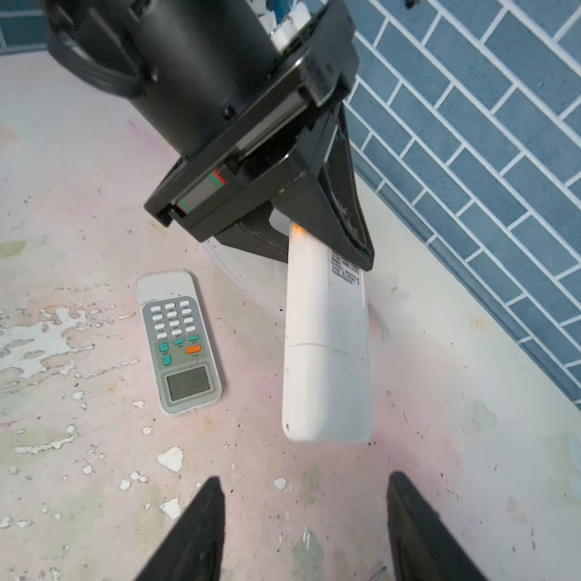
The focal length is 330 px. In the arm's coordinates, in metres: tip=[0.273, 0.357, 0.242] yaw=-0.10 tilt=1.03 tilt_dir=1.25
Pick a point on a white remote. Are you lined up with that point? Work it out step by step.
White remote: at (326, 352)
Where the gripper would land if lowered straight down: (207, 502)
Error right in the picture ≈ 0.019 m
Error up in the picture ≈ 0.049 m
Picture right, in the arm's axes = (cos(yaw), sin(yaw)) = (cos(-0.10), sin(-0.10)) = (0.995, -0.100)
Picture up, in the arm's axes = (-sin(yaw), cos(yaw)) = (0.100, 0.995)
Move = error right * picture right + error up * picture up = 0.019 * (0.995, -0.100) + 0.049 * (0.100, 0.995) = (0.024, 0.047) m
New position = tip + move = (0.273, 0.357) + (0.024, 0.047) = (0.297, 0.404) m
Distance to move = sqrt(0.024^2 + 0.047^2) = 0.053 m
Lined up (within 0.02 m)? 0.053 >= 0.02, so no
